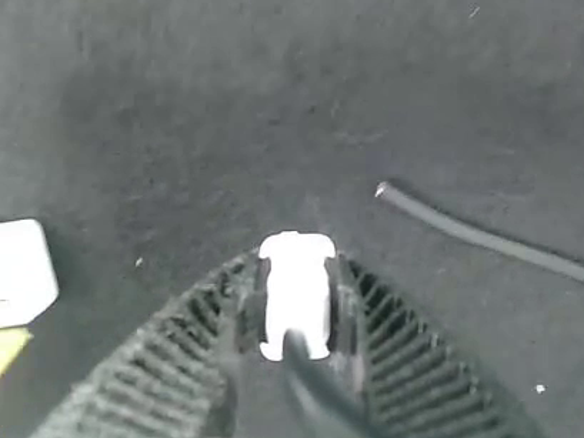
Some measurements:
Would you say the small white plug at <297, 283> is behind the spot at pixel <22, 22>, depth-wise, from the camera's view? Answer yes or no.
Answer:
No
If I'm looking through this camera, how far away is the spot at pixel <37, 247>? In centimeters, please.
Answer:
Roughly 22.3 centimeters
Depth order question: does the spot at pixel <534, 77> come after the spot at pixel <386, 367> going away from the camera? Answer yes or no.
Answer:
Yes
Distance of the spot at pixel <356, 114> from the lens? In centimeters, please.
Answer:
Roughly 20.6 centimeters
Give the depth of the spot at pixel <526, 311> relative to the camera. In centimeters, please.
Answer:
Roughly 22.0 centimeters
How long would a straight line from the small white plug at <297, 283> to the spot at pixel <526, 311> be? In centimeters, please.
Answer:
Roughly 12.7 centimeters
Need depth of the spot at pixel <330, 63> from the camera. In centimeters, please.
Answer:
Roughly 20.3 centimeters
